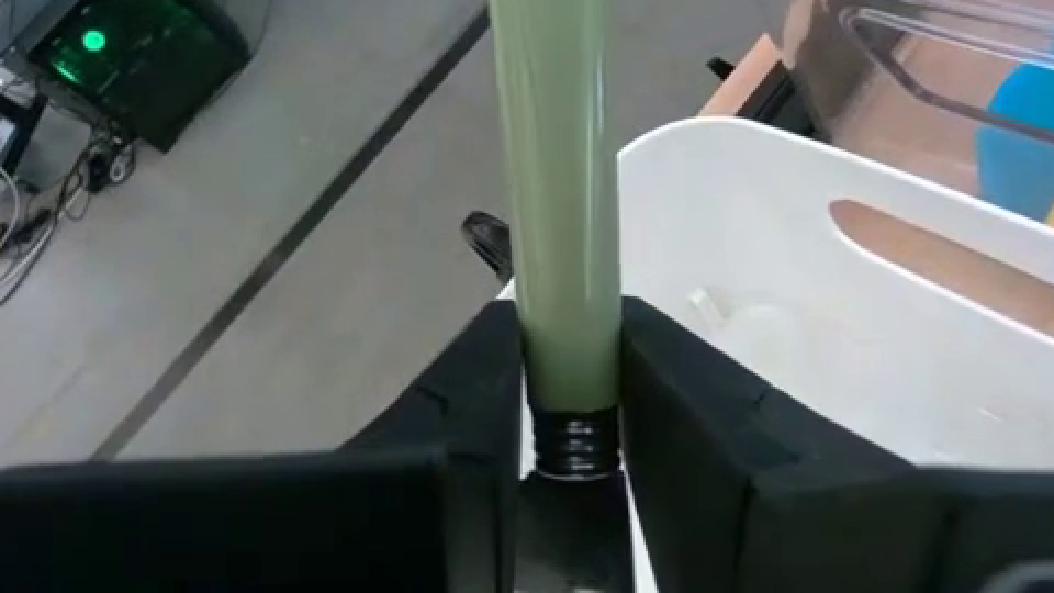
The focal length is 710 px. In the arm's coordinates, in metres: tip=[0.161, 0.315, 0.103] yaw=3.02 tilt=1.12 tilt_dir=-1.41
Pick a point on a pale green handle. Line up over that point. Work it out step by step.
Pale green handle: pixel (547, 95)
Where the gripper would land: (579, 333)
Error right in the image ≈ 0.016 m, ignoring height (the point only appears left of the landing spot because of the viewpoint)
Error up in the image ≈ 0.006 m
Image right, in the arm's axes = (cos(yaw), sin(yaw)) = (cos(3.02), sin(3.02)) = (-0.993, 0.121)
Image up, in the arm's axes = (-sin(yaw), cos(yaw)) = (-0.121, -0.993)
Move = error right × image right + error up × image up = 0.016 × (-0.993, 0.121) + 0.006 × (-0.121, -0.993) = (-0.017, -0.004) m
New position = tip + move = (0.161, 0.315) + (-0.017, -0.004) = (0.144, 0.311) m
Distance to move = √((-0.017)² + (-0.004)²) = 0.017 m
Lined up already (within 0.02 m)? 0.017 < 0.02, so yes
